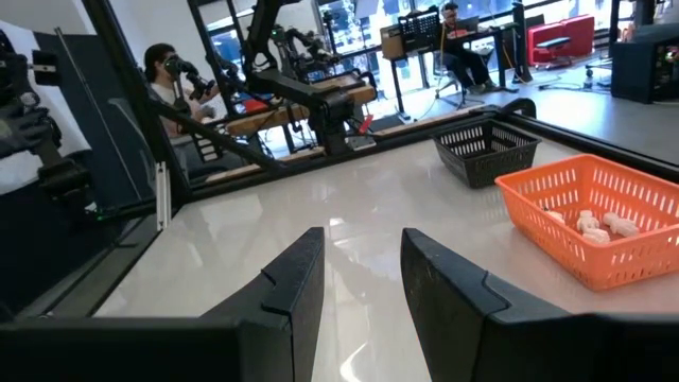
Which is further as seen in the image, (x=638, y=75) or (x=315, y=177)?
(x=638, y=75)

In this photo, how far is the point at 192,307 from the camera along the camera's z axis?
43.0cm

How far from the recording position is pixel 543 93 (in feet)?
12.422

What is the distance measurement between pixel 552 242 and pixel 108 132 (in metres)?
3.781

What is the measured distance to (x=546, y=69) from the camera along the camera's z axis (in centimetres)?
389.0

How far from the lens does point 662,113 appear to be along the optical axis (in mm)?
2615

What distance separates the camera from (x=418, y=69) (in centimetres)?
368.1

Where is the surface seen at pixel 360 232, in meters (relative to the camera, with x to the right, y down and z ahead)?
(0.030, 0.059, 0.486)

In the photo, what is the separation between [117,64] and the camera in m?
0.679

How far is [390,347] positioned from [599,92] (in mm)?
4108

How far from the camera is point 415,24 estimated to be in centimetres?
334.6

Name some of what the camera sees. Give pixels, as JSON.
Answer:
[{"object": "person", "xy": [156, 61]}]

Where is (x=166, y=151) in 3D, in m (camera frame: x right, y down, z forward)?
(-0.371, -0.084, 0.742)

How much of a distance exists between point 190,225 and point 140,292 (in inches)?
8.45

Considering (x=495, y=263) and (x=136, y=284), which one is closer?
(x=495, y=263)

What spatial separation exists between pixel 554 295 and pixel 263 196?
1.869 ft

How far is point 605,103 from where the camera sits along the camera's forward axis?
3080 millimetres

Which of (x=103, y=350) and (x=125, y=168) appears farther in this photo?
(x=125, y=168)
